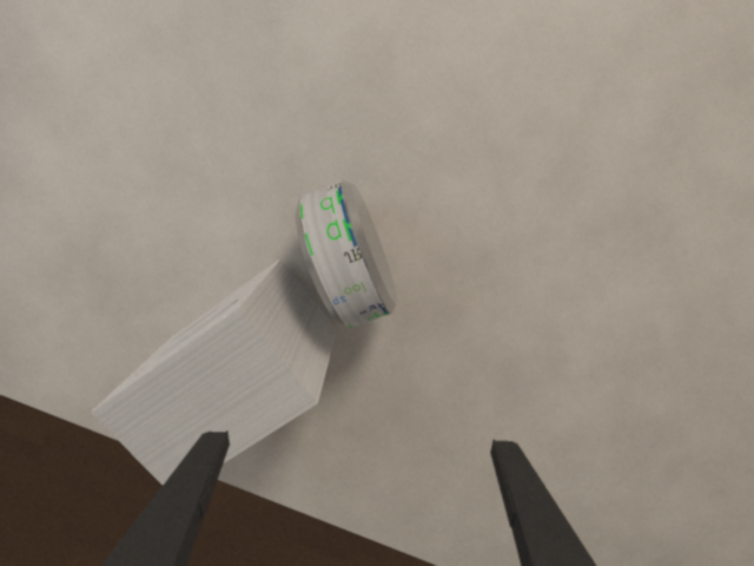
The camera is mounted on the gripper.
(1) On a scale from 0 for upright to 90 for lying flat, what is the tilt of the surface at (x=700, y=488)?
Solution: 90 deg
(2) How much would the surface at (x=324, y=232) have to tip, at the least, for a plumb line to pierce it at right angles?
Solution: 32 deg
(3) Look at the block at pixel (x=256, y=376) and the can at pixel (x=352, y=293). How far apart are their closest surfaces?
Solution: 23 millimetres
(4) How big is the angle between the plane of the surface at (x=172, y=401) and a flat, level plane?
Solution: 0 deg
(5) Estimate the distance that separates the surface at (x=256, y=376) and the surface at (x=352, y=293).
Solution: 67 millimetres
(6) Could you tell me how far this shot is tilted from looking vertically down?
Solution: 17 deg
